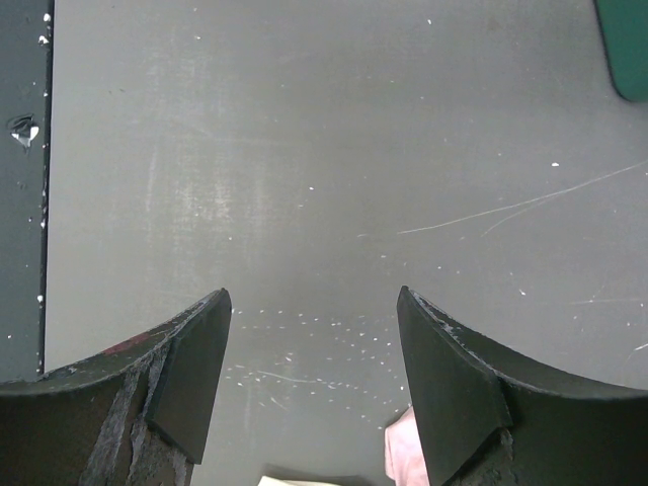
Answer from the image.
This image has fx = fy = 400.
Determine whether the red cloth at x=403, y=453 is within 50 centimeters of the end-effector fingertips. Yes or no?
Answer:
yes
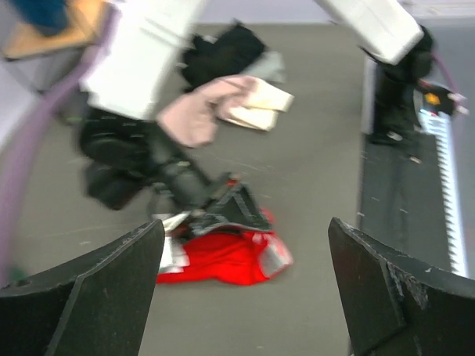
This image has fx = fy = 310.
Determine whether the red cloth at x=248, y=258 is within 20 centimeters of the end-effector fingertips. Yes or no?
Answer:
no
